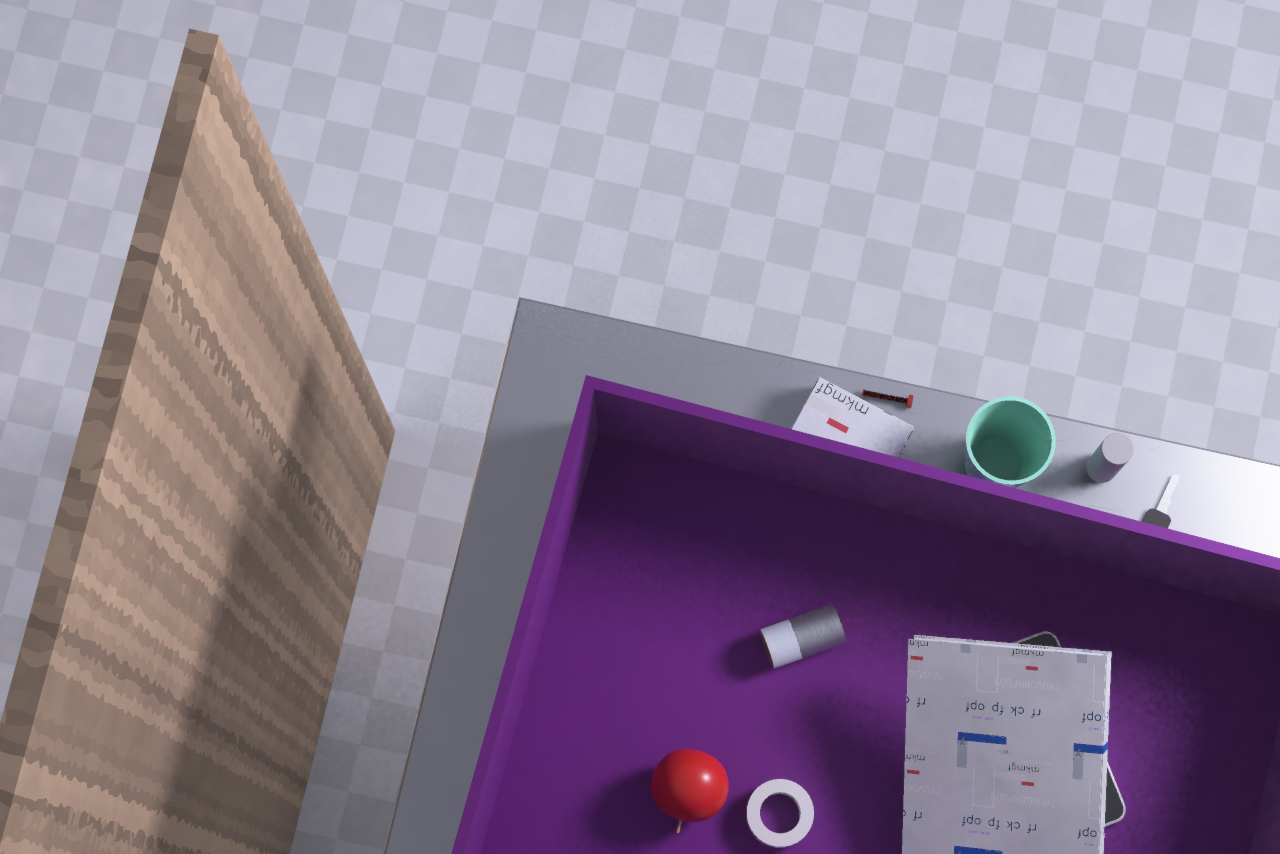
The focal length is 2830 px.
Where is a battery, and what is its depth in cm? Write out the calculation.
Pixel: (803, 636)
Edges: (765, 649), (840, 622)
Size in pixels = √((840 - 765)² + (649 - 622)²) = 80 px
Actual size ≈ 6.3 cm
Depth = focal length · actual size / size in pixels = 2830 · 6.3 / 80 = 222.9 cm
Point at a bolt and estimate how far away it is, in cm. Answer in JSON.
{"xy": [890, 397], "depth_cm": 229.0}
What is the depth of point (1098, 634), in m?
2.256
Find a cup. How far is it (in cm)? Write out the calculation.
Pixel: (1009, 442)
Edges: (967, 430), (1053, 451)
Size in pixels = √((1053 - 967)² + (451 - 430)²) = 89 px
Actual size ≈ 7.1 cm
Depth = focal length · actual size / size in pixels = 2830 · 7.1 / 89 = 225.8 cm
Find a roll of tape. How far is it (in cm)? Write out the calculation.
Pixel: (796, 796)
Edges: (746, 813), (813, 813)
Size in pixels = 813 - 746 = 67 px
Actual size ≈ 5.2 cm
Depth = focal length · actual size / size in pixels = 2830 · 5.2 / 67 = 219.6 cm
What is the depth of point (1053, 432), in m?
2.187
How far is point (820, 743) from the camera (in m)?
2.240
